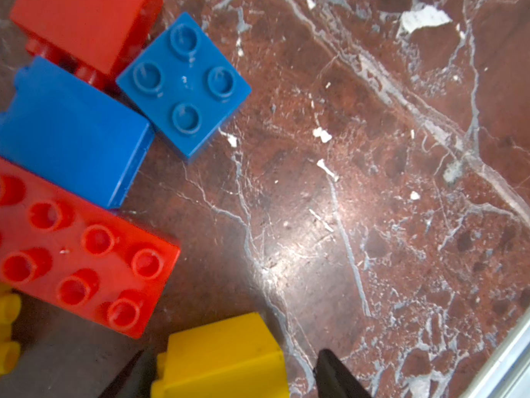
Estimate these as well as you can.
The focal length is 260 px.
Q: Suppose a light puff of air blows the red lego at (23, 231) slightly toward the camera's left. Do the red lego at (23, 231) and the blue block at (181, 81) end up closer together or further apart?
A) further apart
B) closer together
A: A
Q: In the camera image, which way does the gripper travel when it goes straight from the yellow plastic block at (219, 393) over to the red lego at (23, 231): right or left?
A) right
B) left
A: B
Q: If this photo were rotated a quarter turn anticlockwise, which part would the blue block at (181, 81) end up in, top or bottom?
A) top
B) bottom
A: B
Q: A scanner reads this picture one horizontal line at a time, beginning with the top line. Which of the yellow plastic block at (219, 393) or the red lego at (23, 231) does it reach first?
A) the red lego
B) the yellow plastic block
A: A
